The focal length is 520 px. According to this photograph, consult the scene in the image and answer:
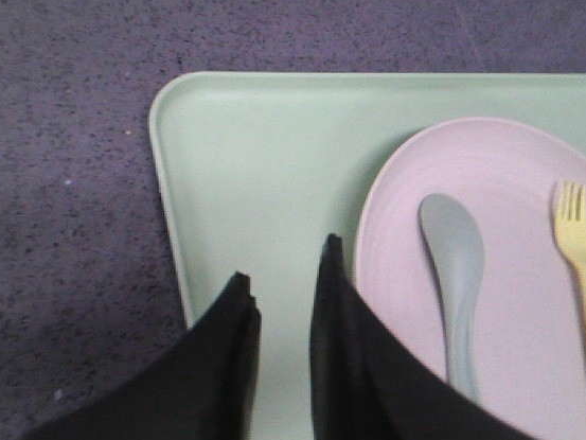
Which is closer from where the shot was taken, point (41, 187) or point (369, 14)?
point (41, 187)

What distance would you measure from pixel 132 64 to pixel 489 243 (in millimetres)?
225

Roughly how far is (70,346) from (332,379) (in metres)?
0.156

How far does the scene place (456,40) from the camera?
0.373m

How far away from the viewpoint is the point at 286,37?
314 mm

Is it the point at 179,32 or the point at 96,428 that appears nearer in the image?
the point at 96,428

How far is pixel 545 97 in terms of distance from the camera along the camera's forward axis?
0.382m

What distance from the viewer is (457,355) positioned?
272mm

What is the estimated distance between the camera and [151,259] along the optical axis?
0.786ft

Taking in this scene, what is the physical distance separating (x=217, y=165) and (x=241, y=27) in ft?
0.315

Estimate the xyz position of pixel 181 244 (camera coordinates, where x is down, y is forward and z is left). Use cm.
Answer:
(1.1, 24.4, 5.2)

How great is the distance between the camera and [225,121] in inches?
10.78

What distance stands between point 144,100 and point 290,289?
4.79 inches

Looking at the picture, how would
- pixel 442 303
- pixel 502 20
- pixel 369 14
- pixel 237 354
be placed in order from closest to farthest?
pixel 237 354 → pixel 442 303 → pixel 369 14 → pixel 502 20

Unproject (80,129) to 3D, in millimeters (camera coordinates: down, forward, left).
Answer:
(-43, 248, 101)

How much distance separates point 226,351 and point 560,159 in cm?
30.9

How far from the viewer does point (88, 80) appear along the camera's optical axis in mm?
258

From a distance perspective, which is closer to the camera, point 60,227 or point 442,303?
point 60,227

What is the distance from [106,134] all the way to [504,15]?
12.79 inches

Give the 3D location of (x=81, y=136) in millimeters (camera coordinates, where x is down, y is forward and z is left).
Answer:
(-40, 247, 100)

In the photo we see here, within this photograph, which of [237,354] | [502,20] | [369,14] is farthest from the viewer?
[502,20]

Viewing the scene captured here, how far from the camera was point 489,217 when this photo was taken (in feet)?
1.039

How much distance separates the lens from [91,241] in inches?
9.17
